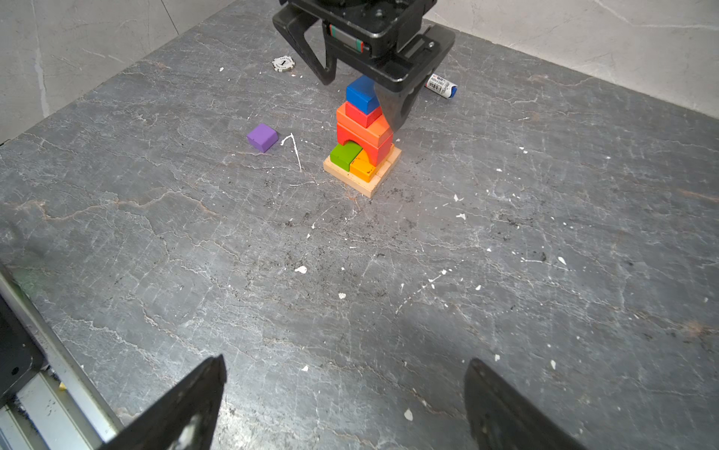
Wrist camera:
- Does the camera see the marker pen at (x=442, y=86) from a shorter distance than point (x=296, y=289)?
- No
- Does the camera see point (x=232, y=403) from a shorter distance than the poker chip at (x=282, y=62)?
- Yes
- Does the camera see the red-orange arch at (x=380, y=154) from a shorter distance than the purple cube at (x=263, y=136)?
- Yes
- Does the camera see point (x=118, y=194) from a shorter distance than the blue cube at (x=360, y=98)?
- No
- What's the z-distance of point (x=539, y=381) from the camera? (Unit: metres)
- Depth: 0.229 metres.
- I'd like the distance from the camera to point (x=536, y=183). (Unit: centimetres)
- I'd say 32.2 centimetres.
